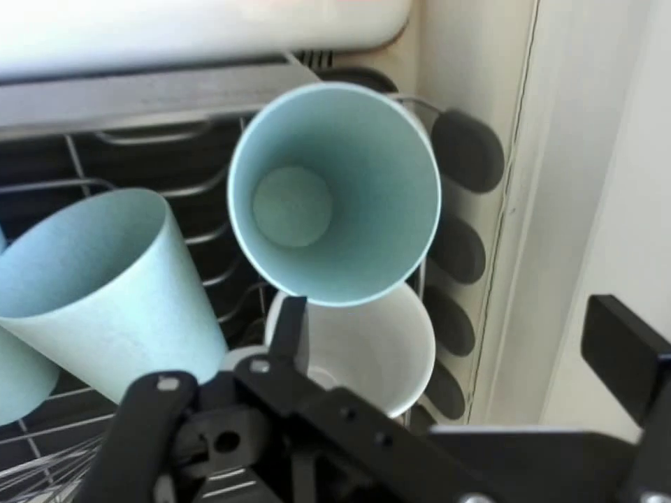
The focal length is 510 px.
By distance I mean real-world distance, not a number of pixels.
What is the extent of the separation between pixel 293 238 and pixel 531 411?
20.7 cm

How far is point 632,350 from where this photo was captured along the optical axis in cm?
13.0

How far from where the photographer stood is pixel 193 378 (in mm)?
111

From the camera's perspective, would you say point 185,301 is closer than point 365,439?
No

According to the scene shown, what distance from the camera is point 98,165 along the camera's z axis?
292 mm

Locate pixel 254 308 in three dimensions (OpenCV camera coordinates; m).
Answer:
(-0.059, 0.042, 0.381)

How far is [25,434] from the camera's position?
378mm

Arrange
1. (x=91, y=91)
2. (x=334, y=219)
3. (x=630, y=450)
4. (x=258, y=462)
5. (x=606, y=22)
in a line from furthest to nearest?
(x=334, y=219)
(x=91, y=91)
(x=606, y=22)
(x=258, y=462)
(x=630, y=450)

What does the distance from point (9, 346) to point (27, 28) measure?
0.552 ft

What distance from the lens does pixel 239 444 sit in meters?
0.116

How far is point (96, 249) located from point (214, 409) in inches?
8.22

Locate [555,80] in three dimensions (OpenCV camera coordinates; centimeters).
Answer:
(11.2, -8.7, 25.8)

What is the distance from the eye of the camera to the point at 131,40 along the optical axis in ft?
0.962

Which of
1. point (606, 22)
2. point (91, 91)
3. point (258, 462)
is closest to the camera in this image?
point (258, 462)

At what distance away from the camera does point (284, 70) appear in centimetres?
27.7

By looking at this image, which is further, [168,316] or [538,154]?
[538,154]

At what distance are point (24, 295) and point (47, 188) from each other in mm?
73

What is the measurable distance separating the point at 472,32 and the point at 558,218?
12.3cm

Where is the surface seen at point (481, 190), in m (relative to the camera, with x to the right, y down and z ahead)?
(0.094, -0.040, 0.329)

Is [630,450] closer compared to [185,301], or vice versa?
[630,450]

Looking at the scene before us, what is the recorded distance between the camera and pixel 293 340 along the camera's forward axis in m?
0.129

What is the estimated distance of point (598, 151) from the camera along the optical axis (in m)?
0.242

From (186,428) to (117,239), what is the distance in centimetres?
21.5
